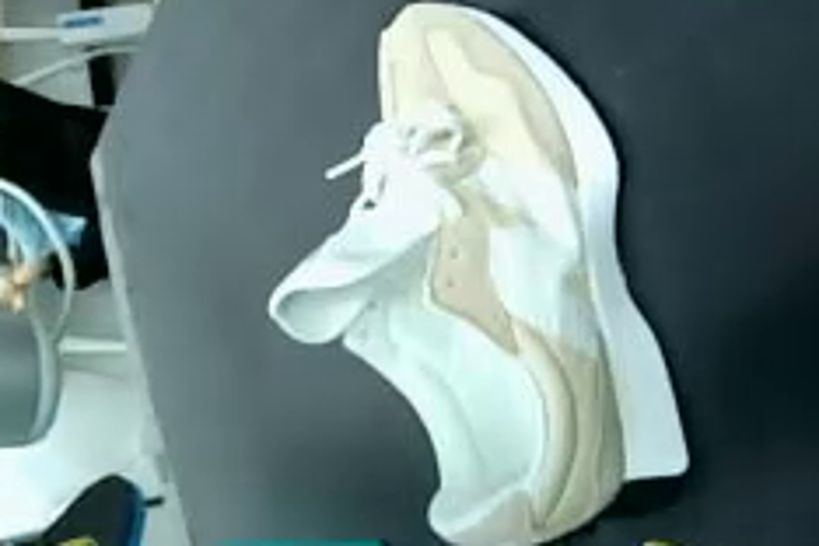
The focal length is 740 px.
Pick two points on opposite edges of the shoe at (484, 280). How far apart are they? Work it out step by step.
Actual size ≈ 20.8 cm
Edge pixels: (370, 130), (637, 482)
Size in the image = √((637 − 370)² + (482 − 130)²) = 442 px
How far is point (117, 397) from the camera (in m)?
3.227
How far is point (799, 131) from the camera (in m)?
0.266
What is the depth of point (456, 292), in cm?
30.2
